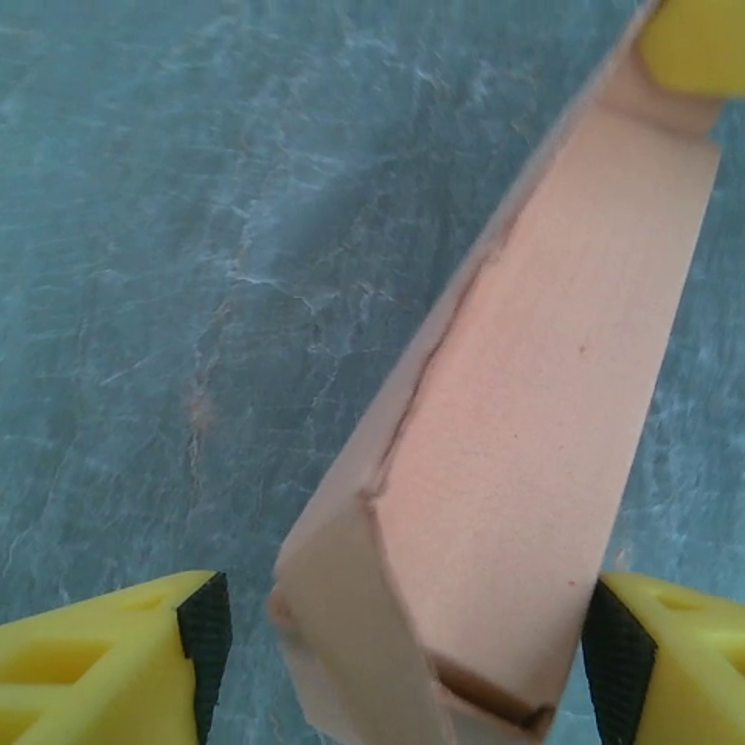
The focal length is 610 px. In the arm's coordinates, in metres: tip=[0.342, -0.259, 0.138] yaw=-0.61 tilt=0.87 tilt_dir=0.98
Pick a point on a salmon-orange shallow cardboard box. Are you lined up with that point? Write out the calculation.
Salmon-orange shallow cardboard box: pixel (584, 278)
Spot straight below the gripper: (406, 599)
Offset right in the image ≈ 0.034 m
Offset up in the image ≈ 0.057 m
Image right, in the arm's axes = (cos(yaw), sin(yaw)) = (cos(-0.61), sin(-0.61)) = (0.820, -0.573)
Image up, in the arm's axes = (-sin(yaw), cos(yaw)) = (0.573, 0.820)
Move = offset right · image right + offset up · image up = 0.034 · (0.820, -0.573) + 0.057 · (0.573, 0.820) = (0.061, 0.027) m
Goal = tip + move = (0.342, -0.259) + (0.061, 0.027) = (0.403, -0.232) m
Distance to move = √(0.061² + 0.027²) = 0.067 m
Lined up (within 0.02 m)? 0.067 ≥ 0.02, so no
